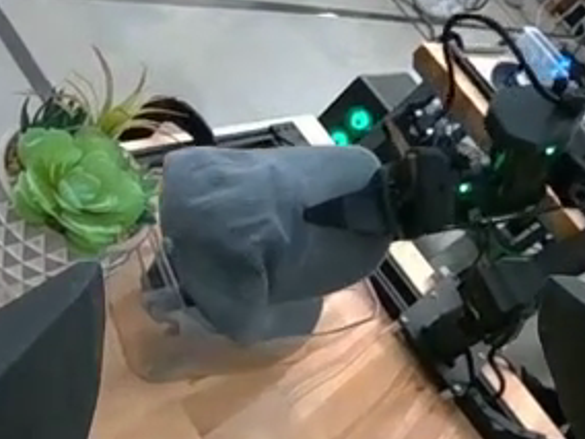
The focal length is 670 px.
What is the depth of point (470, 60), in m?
2.08
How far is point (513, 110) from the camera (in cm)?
54.1
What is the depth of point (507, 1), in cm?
530.5
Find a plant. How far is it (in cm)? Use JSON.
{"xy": [81, 194], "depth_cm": 46.9}
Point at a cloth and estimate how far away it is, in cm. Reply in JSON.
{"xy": [260, 262], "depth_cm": 57.6}
